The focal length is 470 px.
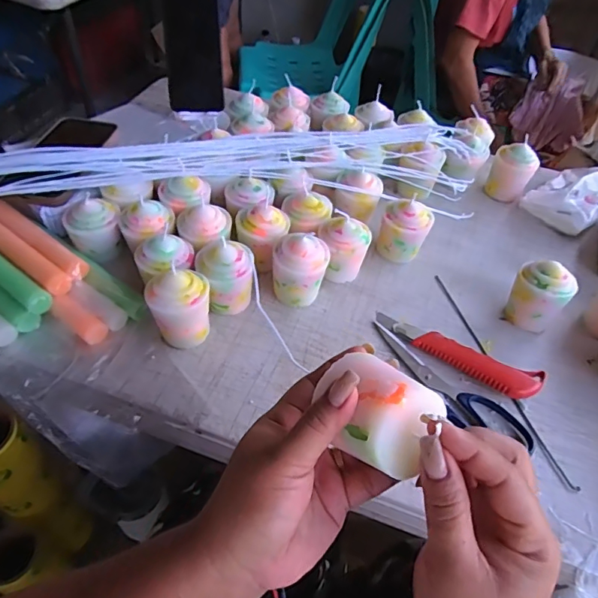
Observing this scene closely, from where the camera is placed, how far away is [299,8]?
6.591ft

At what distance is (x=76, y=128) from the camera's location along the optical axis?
1.949 feet

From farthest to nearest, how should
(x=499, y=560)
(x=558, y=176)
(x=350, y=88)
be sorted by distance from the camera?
(x=350, y=88)
(x=558, y=176)
(x=499, y=560)

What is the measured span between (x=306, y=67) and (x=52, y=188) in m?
1.351

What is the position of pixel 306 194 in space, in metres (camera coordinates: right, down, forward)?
(0.008, -0.118, 0.527)

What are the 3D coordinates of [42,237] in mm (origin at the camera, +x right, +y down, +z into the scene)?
(-266, -64, 485)

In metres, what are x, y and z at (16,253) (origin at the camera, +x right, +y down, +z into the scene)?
(-0.287, -0.046, 0.475)

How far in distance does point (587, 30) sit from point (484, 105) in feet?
2.647

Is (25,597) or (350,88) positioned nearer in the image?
(25,597)

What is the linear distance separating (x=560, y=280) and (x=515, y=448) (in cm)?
29.8

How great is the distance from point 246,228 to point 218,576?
33.6cm

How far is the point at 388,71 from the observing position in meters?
1.669

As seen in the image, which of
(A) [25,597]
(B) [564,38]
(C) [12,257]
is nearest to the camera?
(A) [25,597]

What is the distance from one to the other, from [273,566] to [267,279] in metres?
0.319

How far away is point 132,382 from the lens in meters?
0.433

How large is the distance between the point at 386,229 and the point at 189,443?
0.318m

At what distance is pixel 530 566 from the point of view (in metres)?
0.213

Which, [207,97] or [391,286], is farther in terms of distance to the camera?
[207,97]

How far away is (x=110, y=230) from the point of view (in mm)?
495

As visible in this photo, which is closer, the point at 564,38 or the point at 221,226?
the point at 221,226

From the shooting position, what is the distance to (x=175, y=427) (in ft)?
1.339

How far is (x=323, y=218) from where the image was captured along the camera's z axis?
521mm

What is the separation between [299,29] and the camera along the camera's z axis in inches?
81.31
